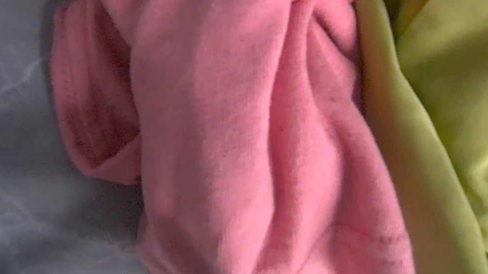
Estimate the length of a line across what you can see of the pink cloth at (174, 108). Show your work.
Real size ≈ 9.9 cm
Endpoints: (60, 130), (357, 73)
Apparent size = sqrt((357 - 60)^2 + (130 - 73)^2) = 302 px
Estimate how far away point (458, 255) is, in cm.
10.1
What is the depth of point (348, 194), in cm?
9.6
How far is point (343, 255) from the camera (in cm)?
10.0
